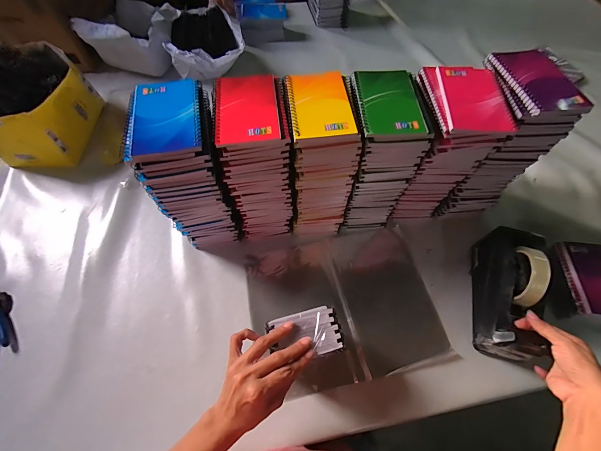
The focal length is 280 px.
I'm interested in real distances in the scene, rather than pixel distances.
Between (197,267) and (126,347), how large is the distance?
0.168m

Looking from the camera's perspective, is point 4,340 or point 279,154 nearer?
point 279,154

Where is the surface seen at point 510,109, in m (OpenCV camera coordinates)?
(0.285, -0.157, 0.376)

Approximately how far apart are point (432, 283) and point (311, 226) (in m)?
0.255

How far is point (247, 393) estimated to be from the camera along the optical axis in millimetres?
297

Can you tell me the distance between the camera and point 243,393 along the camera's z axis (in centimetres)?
29.9

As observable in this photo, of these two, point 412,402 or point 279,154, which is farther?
point 412,402

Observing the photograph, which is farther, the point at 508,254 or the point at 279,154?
the point at 508,254

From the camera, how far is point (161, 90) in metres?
0.379

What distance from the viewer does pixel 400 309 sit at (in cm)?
49.1

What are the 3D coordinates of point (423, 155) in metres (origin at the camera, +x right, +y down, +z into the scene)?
(0.176, -0.100, 0.397)

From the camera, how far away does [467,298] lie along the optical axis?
511mm

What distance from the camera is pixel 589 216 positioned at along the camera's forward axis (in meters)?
0.589

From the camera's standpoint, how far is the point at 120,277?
0.517 metres

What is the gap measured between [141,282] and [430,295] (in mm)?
538

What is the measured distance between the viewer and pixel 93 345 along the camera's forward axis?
1.494 feet

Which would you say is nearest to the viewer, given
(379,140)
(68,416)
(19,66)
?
(379,140)

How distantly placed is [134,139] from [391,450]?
1317mm

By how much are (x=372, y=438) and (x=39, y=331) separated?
1.147 meters

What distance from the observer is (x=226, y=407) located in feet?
1.029

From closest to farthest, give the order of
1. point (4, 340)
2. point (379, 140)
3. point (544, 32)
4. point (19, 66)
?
point (379, 140) → point (4, 340) → point (19, 66) → point (544, 32)

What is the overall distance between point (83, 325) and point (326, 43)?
953 mm

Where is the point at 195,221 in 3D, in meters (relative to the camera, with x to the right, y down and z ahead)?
(-0.177, -0.007, 0.467)
